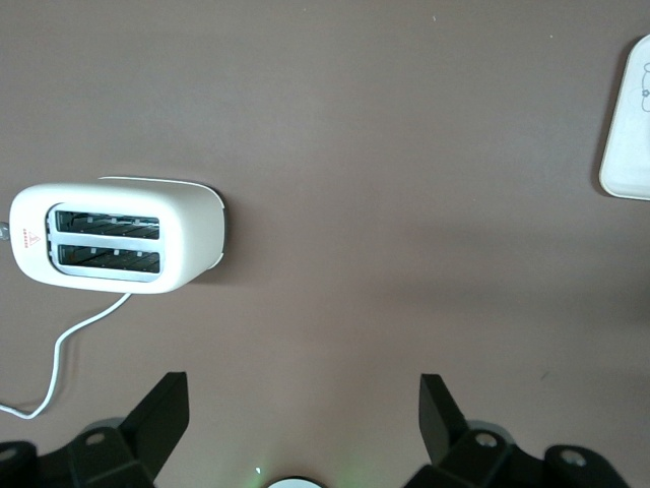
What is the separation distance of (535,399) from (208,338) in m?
0.555

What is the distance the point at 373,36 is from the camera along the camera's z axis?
0.559 m

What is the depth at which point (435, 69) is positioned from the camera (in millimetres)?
563

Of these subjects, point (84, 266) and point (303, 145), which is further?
point (303, 145)

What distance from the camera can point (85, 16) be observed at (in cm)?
57.5

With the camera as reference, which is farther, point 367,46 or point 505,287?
point 505,287

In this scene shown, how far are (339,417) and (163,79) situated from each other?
61.2 centimetres

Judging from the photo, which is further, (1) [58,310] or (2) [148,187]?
(1) [58,310]

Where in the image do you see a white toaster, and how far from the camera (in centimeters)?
(123, 235), 49.4 centimeters

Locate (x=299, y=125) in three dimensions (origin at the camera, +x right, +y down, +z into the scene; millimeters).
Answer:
(-43, -183, 588)

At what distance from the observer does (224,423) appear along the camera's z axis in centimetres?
68.9

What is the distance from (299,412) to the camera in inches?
26.67

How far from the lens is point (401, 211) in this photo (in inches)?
23.78

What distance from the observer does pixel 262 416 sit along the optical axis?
683mm

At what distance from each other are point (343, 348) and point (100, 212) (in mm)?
407

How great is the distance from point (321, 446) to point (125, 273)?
0.445m

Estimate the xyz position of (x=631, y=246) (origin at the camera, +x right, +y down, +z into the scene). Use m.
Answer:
(0.462, -0.003, 0.594)

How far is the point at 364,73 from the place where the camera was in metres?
0.569
